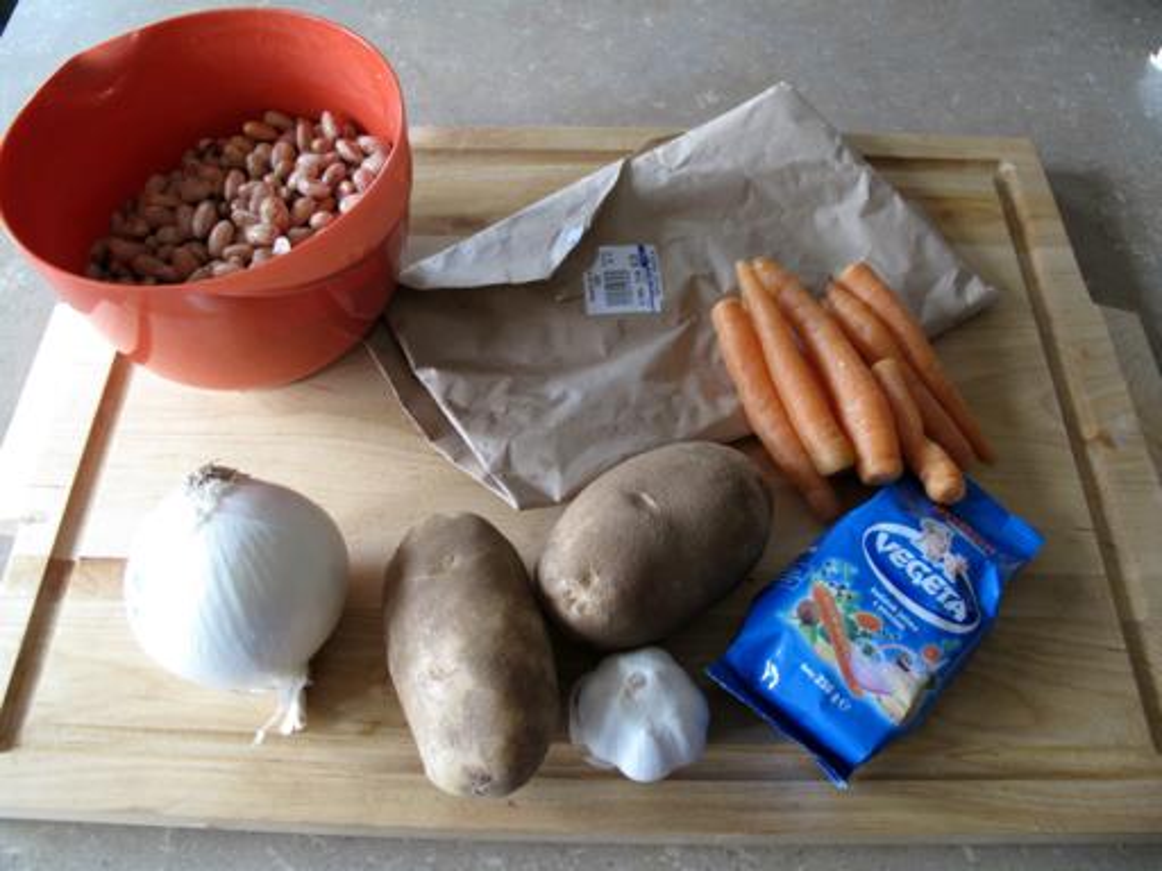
The bunch of carrots is how far from the camera in inches? Answer: Estimated at 26.1 inches.
Is the white onion more distant from the camera than 33 inches? True or false? Answer: false
the depth at the blue seasoning packet in inches? Answer: The camera is 22.8 inches from the blue seasoning packet.
Please tell me the depth of the spot at (x=296, y=91) as seen from the camera. Give it in inches. Answer: It's 27.4 inches away.
